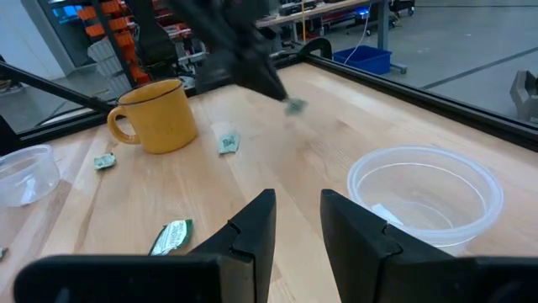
To lose sight of the yellow mug as quickly as possible by panning, which way should the camera go, left or right?

right

In OpenGL-style texture coordinates with v = 0 at the bottom of the image, which has the smaller v, the yellow mug or the pale green packet at (174, 235)?

the pale green packet

Is the statement that the yellow mug outsizes the pale green packet at (174, 235) in real life untrue?

no

With y growing downward, would a filter keeping objects whose y is smaller than the y of the pale green packet at (174, 235) keep the yellow mug?

yes

